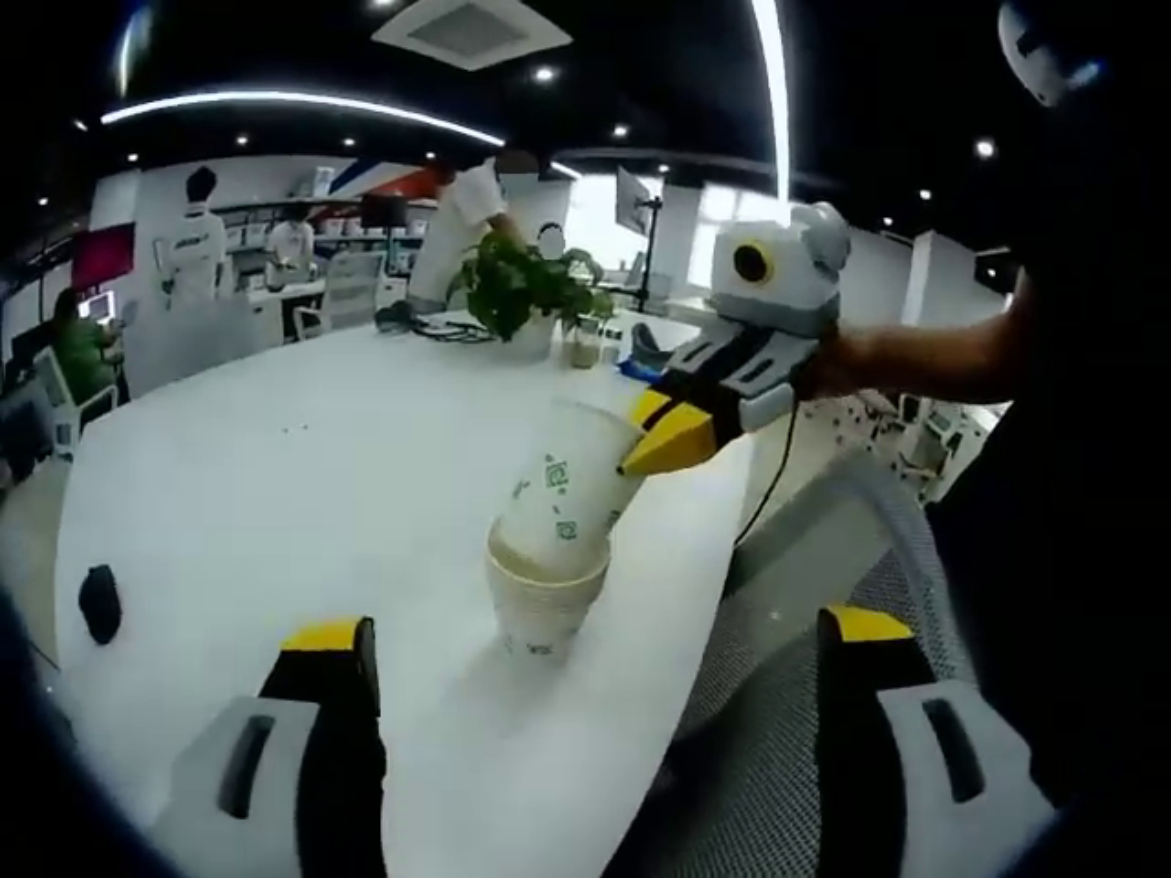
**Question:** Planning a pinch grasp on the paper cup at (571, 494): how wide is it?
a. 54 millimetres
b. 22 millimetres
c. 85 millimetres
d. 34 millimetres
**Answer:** a.

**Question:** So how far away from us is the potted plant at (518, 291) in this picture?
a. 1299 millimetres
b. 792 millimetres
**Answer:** b.

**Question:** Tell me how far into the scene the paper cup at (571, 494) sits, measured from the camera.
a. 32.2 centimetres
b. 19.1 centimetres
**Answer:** b.

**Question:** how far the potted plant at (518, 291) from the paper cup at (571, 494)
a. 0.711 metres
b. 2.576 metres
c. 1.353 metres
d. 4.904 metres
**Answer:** a.

